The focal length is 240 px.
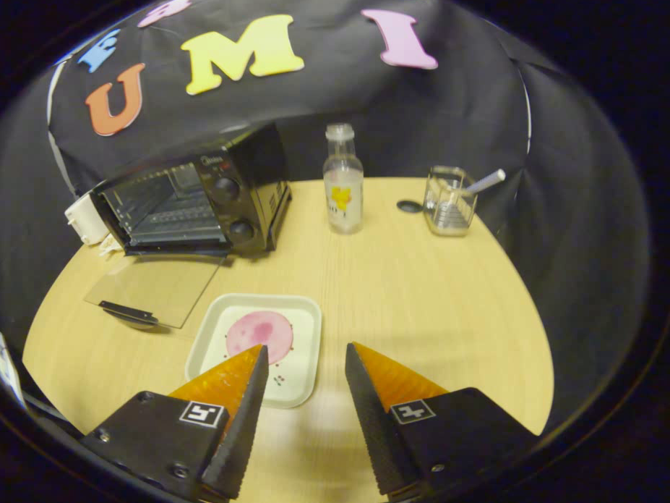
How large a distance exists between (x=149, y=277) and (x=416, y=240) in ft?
1.550

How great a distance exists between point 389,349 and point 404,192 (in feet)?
1.273

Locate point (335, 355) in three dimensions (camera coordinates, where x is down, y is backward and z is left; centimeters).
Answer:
(12.1, -21.6, -0.4)

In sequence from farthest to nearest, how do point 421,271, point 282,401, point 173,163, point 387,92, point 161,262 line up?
1. point 387,92
2. point 161,262
3. point 421,271
4. point 173,163
5. point 282,401

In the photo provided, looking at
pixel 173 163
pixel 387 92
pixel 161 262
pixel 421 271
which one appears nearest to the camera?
pixel 173 163

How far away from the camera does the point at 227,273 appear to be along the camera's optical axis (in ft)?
1.045

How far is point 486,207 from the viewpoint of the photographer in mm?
658

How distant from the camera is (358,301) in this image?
10.62 inches

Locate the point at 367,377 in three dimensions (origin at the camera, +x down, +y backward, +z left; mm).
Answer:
(72, -100, -19)

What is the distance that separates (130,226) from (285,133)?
1.523ft

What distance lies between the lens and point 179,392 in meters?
0.068

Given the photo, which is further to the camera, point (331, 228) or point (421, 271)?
point (331, 228)

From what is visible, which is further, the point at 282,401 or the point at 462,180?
the point at 462,180

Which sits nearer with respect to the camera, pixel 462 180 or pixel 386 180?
pixel 462 180

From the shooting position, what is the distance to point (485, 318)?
232 mm

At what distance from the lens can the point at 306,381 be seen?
0.628 feet

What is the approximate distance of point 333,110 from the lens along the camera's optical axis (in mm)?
492

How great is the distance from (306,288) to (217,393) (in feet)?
0.709

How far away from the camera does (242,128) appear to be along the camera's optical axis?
31.9cm

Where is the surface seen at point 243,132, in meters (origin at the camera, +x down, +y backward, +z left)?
(-0.198, -0.275, 0.124)

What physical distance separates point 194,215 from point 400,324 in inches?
16.52

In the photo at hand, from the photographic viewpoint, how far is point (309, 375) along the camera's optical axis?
0.638 ft
